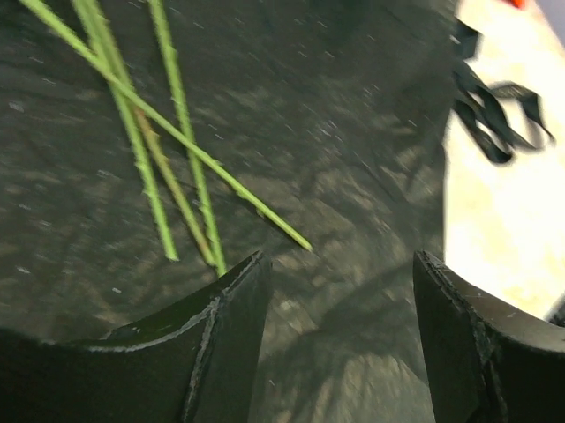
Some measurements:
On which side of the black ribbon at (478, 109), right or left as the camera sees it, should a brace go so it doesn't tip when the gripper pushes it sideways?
right

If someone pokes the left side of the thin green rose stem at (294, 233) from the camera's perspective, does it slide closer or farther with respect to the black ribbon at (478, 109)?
closer

